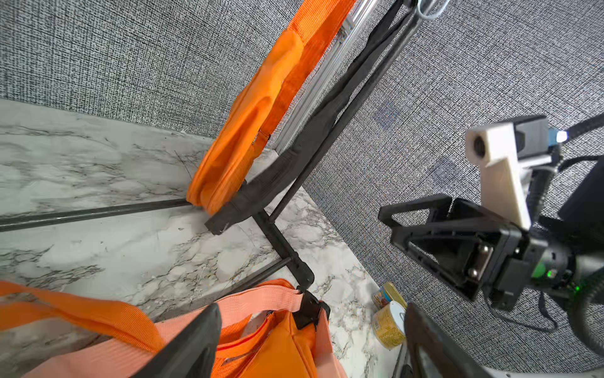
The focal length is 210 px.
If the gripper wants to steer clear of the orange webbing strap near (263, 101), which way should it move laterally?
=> Right.
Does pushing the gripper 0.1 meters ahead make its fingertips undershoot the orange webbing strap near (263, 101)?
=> Yes.
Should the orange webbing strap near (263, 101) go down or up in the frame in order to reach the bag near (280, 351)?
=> Down.
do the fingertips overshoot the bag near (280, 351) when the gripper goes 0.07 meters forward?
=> No.
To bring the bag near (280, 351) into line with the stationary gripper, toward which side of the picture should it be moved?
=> Right.
